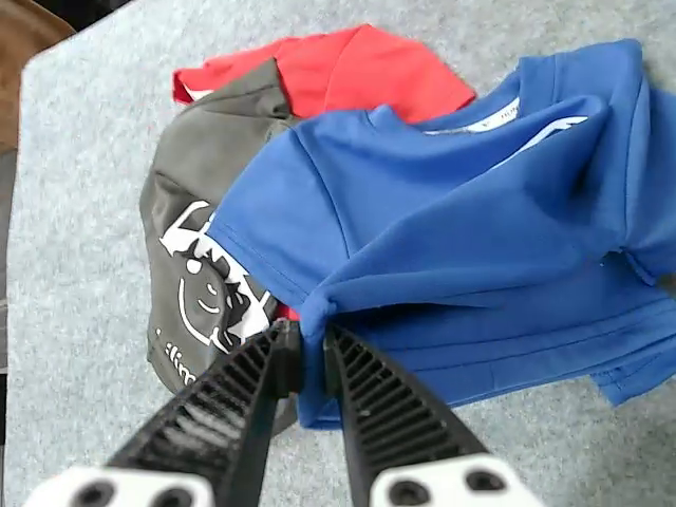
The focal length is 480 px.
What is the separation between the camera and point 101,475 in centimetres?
7.3

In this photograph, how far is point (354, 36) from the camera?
14.29 inches

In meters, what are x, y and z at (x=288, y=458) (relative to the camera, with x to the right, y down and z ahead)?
(-0.026, 0.147, 0.338)

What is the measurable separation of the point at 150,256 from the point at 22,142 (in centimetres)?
29.2

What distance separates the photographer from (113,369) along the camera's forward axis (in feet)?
1.39

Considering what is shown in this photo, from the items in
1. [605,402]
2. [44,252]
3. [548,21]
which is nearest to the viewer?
[605,402]

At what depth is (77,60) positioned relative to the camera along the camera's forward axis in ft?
1.78

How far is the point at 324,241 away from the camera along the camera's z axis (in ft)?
0.97

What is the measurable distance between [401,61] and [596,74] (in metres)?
0.13

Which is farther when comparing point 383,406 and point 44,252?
point 44,252

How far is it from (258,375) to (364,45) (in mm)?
310

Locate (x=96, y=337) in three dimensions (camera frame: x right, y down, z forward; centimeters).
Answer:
(-20.9, 8.0, 43.9)

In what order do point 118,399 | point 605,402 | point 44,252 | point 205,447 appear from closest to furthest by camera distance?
point 205,447
point 605,402
point 118,399
point 44,252

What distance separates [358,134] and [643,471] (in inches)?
9.72

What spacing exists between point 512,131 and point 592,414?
162 millimetres

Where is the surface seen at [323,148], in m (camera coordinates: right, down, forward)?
(-0.002, -0.066, 0.315)

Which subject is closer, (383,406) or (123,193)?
(383,406)

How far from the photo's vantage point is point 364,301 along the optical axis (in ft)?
0.47

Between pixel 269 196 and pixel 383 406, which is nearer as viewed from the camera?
pixel 383 406

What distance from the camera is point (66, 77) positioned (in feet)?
1.79

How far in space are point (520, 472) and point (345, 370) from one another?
0.724ft

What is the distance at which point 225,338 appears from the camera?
1.101 ft

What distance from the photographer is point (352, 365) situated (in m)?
0.11
